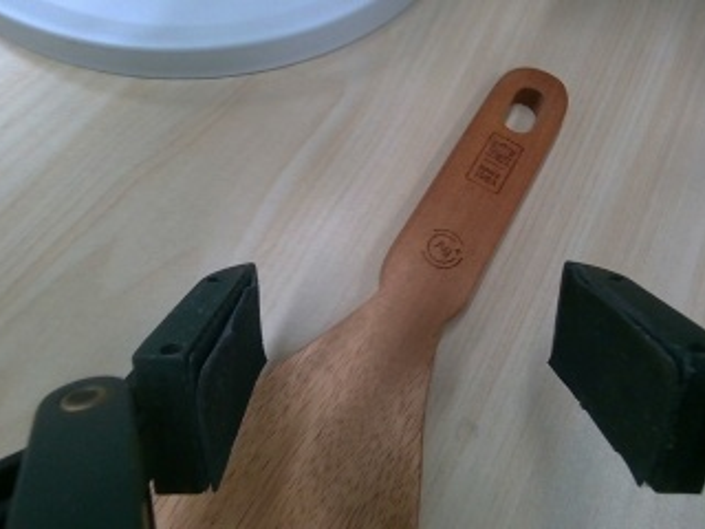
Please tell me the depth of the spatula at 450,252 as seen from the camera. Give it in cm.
13.1cm
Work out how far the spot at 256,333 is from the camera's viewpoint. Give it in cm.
9.4cm
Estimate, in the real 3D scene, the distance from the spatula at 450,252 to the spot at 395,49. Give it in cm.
8.0cm
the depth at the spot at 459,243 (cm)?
13.2cm
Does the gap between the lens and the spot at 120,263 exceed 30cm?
no
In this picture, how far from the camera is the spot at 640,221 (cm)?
14.6cm
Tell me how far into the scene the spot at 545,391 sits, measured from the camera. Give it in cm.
12.5cm
